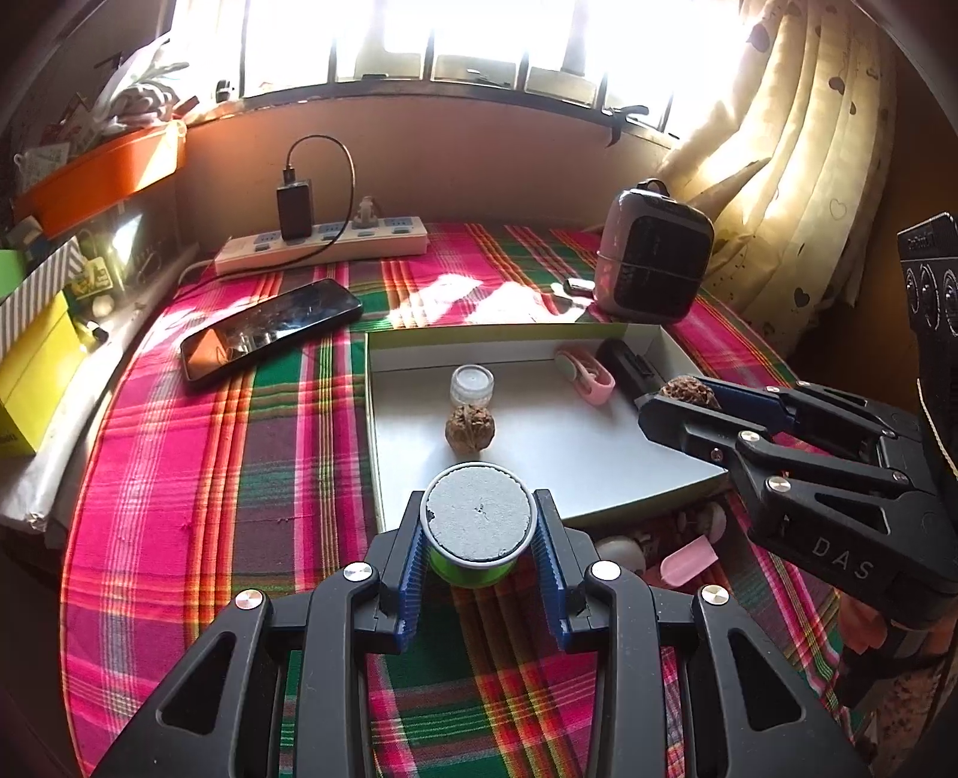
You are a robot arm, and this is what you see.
**Question:** If this photo were rotated 180 degrees, would the pink clip at pixel 593,382 end up to the left or right of the black phone at pixel 254,333?
**Answer:** left

**Question:** Scanning this photo from top to bottom, which do you reach first, the cream power strip at pixel 400,236 or the wrinkled brown walnut at pixel 470,428?
**Answer:** the cream power strip

**Question:** Which direction, as seen by the camera, would carry the black phone at pixel 254,333 toward the pink clip at pixel 593,382 rather than away from it: right or left?
**Answer:** right

**Question:** For which would a laser rangefinder at the camera measure a longer light flight time: the cream power strip at pixel 400,236 or the wrinkled brown walnut at pixel 470,428?
**Answer:** the cream power strip

**Question:** If the camera may only move in a straight line, which of the wrinkled brown walnut at pixel 470,428 or the cream power strip at pixel 400,236 is the longer trip to bump?
**Answer:** the cream power strip

